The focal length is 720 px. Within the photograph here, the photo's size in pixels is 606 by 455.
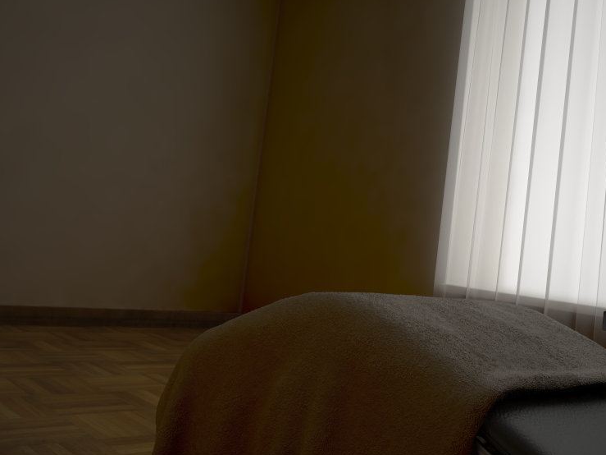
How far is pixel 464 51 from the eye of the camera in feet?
11.4

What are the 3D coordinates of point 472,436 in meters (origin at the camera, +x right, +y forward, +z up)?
(0.23, 1.01, -0.29)

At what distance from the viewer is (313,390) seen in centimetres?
124

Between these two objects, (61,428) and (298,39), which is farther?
(298,39)

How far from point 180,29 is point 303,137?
100 cm

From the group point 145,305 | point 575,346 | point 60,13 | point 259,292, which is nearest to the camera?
point 575,346

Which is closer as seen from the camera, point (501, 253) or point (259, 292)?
point (501, 253)

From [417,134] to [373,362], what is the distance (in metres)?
2.73

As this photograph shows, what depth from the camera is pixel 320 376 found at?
48.7 inches

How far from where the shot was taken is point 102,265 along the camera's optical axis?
4207 mm

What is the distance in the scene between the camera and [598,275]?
2.84m

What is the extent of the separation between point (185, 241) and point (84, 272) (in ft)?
2.15

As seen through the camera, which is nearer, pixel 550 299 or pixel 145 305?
pixel 550 299

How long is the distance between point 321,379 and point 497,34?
253 centimetres

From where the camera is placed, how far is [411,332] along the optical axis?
1174 millimetres

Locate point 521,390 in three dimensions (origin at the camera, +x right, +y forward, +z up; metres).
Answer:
(0.33, 1.09, -0.24)

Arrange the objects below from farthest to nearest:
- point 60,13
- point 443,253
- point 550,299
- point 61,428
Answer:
1. point 60,13
2. point 443,253
3. point 550,299
4. point 61,428

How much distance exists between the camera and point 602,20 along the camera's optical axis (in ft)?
9.51

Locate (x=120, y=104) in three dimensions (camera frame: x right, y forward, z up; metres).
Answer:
(-1.06, 4.21, 0.71)

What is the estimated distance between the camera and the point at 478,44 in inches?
133

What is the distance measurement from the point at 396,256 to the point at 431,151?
579mm

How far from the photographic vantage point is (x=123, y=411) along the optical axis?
2384 millimetres

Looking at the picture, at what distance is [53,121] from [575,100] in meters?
2.70
